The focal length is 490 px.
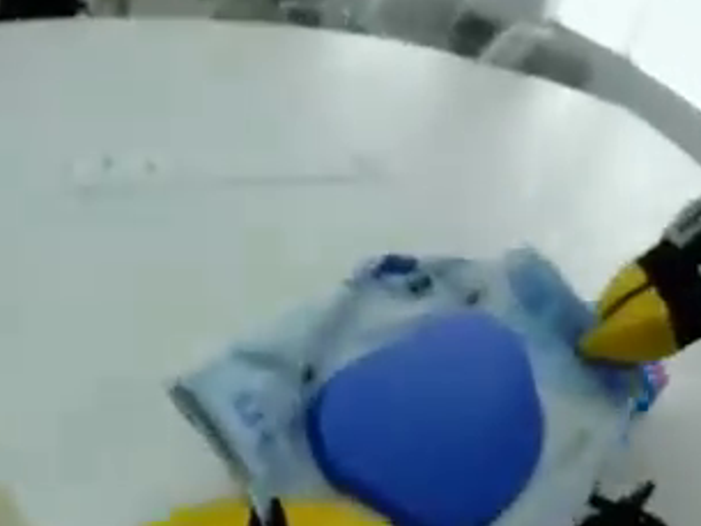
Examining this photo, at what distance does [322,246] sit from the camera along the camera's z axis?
342 millimetres

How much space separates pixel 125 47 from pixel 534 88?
3.299 ft

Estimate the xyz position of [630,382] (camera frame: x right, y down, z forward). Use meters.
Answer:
(0.141, 0.055, 0.207)

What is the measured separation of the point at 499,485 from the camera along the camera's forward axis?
15.5 cm

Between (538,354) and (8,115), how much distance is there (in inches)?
19.23

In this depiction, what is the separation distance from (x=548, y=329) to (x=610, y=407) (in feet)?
0.163

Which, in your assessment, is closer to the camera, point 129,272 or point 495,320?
point 495,320

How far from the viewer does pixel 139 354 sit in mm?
226

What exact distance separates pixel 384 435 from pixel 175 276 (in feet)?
0.588

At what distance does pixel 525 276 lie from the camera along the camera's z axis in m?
0.236

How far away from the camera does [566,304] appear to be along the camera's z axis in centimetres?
22.5

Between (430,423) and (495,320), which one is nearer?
(430,423)

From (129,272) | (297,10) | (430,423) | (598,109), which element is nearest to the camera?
(430,423)

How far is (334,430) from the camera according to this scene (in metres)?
0.143

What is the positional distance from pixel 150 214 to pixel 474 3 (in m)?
2.485

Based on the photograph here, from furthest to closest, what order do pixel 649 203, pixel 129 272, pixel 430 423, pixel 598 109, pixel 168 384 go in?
pixel 598 109 → pixel 649 203 → pixel 129 272 → pixel 168 384 → pixel 430 423

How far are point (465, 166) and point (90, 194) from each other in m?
0.398

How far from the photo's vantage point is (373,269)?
0.201 metres

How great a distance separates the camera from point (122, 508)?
6.45 inches

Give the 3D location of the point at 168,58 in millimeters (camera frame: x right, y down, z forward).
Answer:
(-237, -285, 593)

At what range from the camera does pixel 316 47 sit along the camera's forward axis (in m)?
0.820

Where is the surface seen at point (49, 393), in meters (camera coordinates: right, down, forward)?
(-0.139, 0.061, 0.191)

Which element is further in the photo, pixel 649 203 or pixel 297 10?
pixel 297 10
